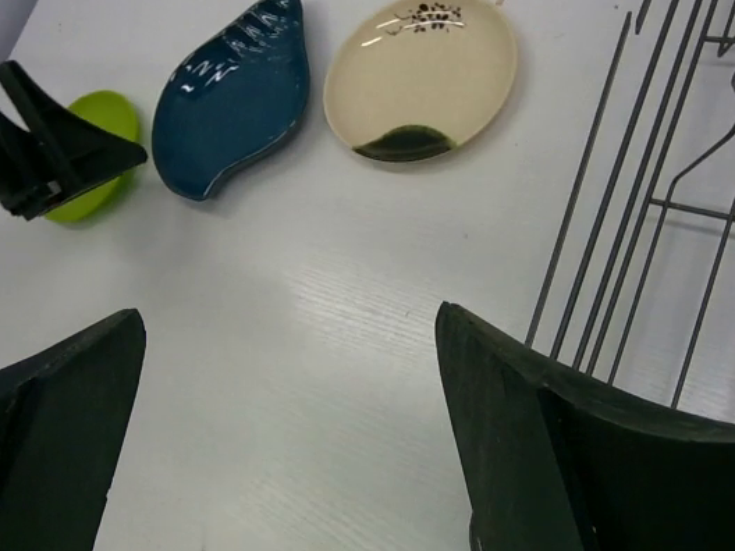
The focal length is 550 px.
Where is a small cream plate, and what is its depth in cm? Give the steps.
Pixel: (422, 75)
Endpoints: (340, 138), (505, 15)
Size in the image = √((505 − 340)² + (138 − 15)²) = 206 px
True size ≈ 15.2 cm
Distance from the camera = focal length × true size ÷ size in the image = 550 × 15.2 ÷ 206 = 40.6 cm
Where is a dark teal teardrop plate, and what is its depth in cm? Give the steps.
Pixel: (237, 96)
Endpoints: (154, 163), (304, 45)
Size in the image = √((304 − 154)² + (163 − 45)²) = 191 px
True size ≈ 17.0 cm
Distance from the camera = focal length × true size ÷ size in the image = 550 × 17.0 ÷ 191 = 49.0 cm
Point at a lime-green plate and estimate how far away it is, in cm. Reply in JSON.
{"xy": [109, 112], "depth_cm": 58.7}
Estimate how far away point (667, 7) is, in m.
0.363
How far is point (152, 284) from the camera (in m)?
0.495
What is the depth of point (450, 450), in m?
0.339
